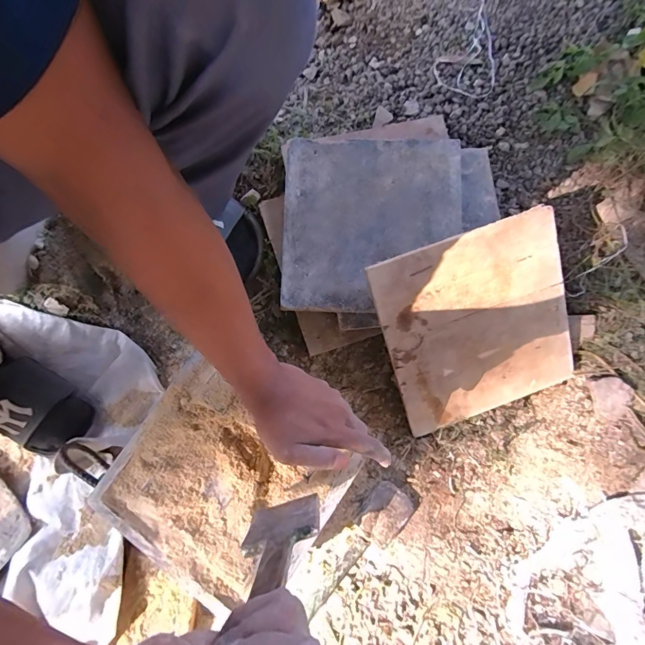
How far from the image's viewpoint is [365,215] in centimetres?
51.2

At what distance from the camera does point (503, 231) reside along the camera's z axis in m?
0.456

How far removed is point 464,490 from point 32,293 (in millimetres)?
696

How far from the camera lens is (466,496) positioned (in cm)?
53.6

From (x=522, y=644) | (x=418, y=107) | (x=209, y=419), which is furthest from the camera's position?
(x=418, y=107)

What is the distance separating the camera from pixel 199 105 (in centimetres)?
21.3

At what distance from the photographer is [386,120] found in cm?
57.8

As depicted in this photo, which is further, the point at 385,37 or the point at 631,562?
the point at 385,37

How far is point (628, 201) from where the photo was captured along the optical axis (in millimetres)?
552

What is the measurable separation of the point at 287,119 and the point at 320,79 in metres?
0.098

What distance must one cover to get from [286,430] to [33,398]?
1.241 feet

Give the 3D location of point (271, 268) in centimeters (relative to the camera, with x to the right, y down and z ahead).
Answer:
(-7.9, -8.5, 56.4)

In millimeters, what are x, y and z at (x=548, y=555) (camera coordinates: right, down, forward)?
(297, 307, 518)

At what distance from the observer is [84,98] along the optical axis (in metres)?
0.164

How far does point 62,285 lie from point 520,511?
0.741 metres

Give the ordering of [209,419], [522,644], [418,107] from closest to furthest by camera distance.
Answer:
1. [209,419]
2. [522,644]
3. [418,107]

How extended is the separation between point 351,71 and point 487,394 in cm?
55.8

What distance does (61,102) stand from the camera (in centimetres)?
15.8

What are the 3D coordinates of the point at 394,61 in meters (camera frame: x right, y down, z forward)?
(0.119, -0.433, 0.598)

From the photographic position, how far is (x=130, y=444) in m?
0.415

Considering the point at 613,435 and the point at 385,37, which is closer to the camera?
the point at 613,435

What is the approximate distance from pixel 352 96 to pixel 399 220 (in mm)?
256

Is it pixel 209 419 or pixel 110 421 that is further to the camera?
pixel 110 421
